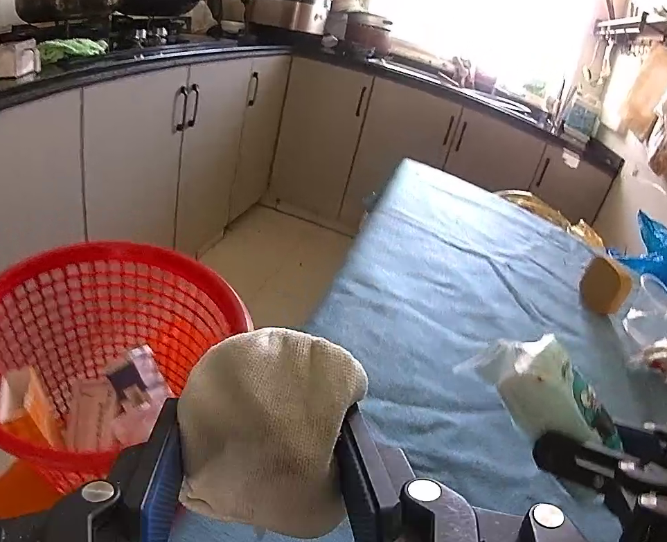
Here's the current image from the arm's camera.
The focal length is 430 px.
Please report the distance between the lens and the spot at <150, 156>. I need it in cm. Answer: 99.7
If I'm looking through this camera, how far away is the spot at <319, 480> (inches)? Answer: 3.6
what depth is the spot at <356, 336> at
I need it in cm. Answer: 31.1
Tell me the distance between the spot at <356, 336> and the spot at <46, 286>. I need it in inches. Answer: 9.9
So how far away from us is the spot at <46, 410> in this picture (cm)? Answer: 26.4
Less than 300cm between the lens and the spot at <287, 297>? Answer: Yes.
